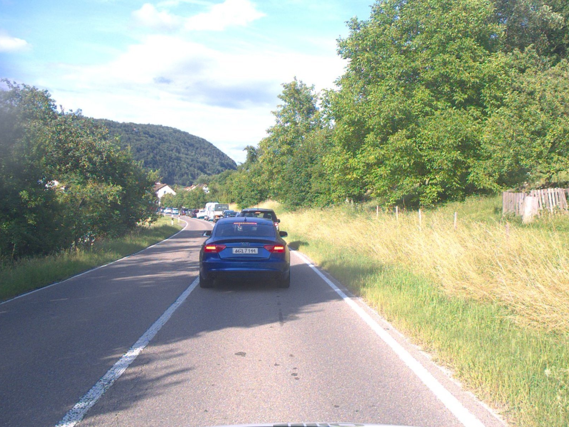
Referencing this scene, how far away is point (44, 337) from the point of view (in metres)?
6.94

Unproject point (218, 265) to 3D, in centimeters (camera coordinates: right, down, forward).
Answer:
(-123, 92, 1066)

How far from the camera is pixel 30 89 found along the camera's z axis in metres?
30.4

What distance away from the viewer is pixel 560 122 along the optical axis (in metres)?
19.3

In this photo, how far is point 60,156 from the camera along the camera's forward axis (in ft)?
83.8

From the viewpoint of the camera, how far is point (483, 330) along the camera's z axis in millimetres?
6606

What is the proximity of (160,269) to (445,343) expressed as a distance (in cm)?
1003

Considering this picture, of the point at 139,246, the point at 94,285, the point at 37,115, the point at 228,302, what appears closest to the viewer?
the point at 228,302

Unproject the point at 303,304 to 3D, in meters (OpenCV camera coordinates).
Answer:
(0.32, 1.46, 9.62)

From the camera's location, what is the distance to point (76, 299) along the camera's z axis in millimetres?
9786

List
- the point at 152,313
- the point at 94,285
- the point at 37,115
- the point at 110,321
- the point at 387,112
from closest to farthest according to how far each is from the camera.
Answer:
the point at 110,321 → the point at 152,313 → the point at 94,285 → the point at 387,112 → the point at 37,115

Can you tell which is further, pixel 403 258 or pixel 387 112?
pixel 387 112

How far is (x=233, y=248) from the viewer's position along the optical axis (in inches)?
425

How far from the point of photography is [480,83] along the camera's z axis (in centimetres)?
2818

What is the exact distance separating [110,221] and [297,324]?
2206 centimetres

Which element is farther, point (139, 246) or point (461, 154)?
point (461, 154)

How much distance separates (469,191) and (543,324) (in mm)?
27589

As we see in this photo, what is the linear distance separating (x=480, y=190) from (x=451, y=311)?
21.8 metres

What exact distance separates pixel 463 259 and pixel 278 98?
5264 cm

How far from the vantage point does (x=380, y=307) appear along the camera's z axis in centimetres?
925

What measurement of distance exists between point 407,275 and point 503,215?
11196 millimetres

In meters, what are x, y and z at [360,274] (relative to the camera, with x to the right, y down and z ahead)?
(1.71, 1.31, 12.98)

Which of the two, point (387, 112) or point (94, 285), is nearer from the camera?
point (94, 285)
